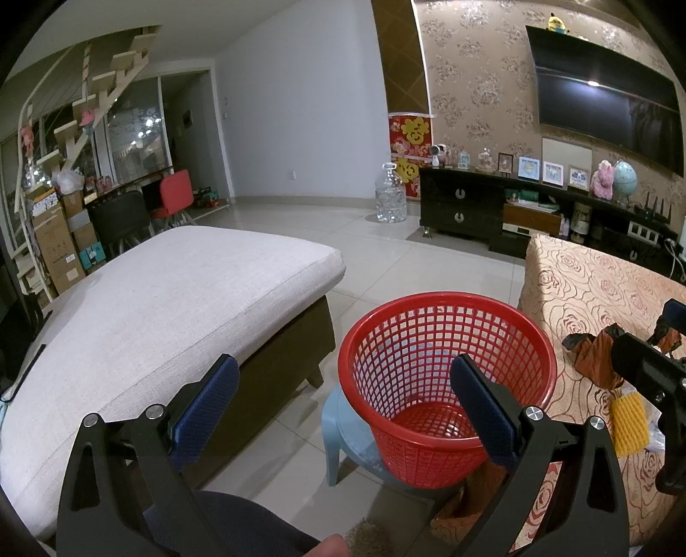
**Question:** please estimate depth for the broad ottoman at (172, 300)
Roughly is fine. Reply in plain English. Not visible? Then just say 'not visible'.
**Answer:** That's 41 centimeters.

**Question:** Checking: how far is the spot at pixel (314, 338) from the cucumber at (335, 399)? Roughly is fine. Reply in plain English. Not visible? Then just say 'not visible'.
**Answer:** not visible

**Question:** Compute the depth of the spot at pixel (538, 136) in camera coordinates. Roughly is fine. Reply in plain English.
**Answer:** Depth: 116 centimeters.

**Question:** The long black cabinet at (463, 205) closer than 300 centimeters to the lens? (Y/N)
Not visible? Then just say 'not visible'.
**Answer:** Y

**Question:** Find the real distance, not the image one, between the pale blue stool at (339, 433) and the spot at pixel (461, 120). Roughly is fine. Reply in plain English. Not visible? Then just say 'not visible'.
**Answer:** 191 centimeters or so.

